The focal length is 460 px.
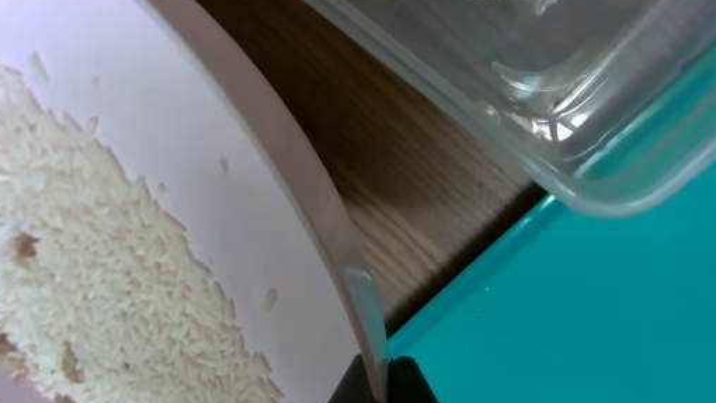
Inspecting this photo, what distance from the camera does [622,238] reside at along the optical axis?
221mm

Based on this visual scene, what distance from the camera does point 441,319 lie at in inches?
9.89

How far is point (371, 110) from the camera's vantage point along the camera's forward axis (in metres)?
0.229

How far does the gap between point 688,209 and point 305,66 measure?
20.0 cm

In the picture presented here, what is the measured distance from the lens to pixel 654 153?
118 mm

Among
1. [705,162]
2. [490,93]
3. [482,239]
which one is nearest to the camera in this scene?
[705,162]

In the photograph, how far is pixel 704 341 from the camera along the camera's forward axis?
228 millimetres

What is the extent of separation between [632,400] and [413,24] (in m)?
0.237

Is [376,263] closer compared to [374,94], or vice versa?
[374,94]

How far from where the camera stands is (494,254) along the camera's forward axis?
23.2 cm

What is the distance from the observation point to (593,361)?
242 mm

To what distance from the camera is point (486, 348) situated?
0.252 metres

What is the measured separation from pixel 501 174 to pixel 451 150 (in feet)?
0.093

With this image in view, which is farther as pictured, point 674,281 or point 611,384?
point 611,384

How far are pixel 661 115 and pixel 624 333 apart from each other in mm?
117

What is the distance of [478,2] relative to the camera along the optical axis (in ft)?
0.657

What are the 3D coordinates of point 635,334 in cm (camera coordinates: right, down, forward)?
(15.0, 7.2, 23.4)

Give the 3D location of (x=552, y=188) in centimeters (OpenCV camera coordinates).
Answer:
(5.3, -0.3, 12.2)

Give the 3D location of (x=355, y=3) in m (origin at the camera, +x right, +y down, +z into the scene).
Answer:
(-0.001, -0.091, 0.212)

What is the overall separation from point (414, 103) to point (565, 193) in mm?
117

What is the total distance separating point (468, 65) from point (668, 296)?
0.520 feet

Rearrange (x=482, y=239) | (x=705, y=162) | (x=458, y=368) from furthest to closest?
(x=458, y=368) → (x=482, y=239) → (x=705, y=162)
